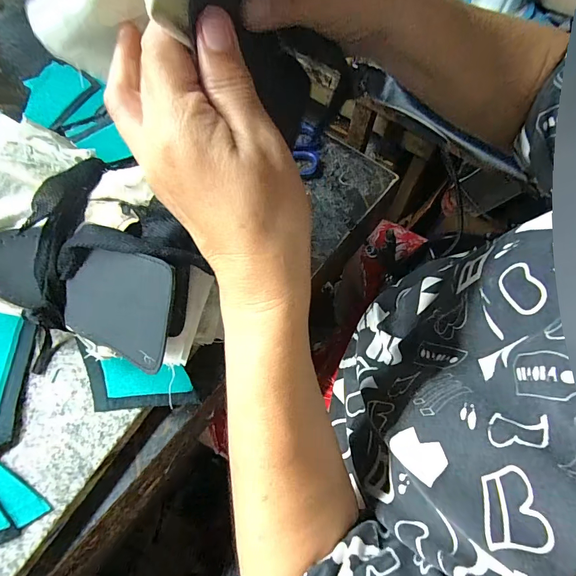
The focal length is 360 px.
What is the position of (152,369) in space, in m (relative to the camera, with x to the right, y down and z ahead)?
(-0.094, 0.057, 0.249)

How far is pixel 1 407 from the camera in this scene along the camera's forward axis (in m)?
0.284

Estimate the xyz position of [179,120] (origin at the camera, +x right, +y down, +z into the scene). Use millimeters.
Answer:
(-41, -64, 136)

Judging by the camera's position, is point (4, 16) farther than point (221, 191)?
Yes

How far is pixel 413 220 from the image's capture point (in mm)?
1068

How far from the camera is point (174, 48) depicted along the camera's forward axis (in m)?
0.141

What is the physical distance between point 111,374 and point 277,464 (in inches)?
7.10

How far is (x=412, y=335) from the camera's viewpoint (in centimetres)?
32.4

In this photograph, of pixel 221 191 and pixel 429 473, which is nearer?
pixel 221 191

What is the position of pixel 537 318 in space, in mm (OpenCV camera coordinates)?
(149, 18, 215)

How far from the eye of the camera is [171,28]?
0.139 metres

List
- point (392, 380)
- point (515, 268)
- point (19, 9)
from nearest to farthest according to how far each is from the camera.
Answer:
point (515, 268)
point (392, 380)
point (19, 9)

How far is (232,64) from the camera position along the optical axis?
14.6 cm

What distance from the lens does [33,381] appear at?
11.87 inches

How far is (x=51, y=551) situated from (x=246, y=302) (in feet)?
0.859

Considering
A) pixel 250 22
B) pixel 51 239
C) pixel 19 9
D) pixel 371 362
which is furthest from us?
pixel 19 9

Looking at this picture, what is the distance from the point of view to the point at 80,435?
11.15 inches

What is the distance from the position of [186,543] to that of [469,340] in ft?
3.074

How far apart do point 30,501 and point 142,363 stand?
5.25 inches

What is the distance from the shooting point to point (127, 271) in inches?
9.51

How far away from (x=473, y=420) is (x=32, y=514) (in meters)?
0.304

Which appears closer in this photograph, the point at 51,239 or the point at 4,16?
the point at 51,239

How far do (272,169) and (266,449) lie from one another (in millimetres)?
140
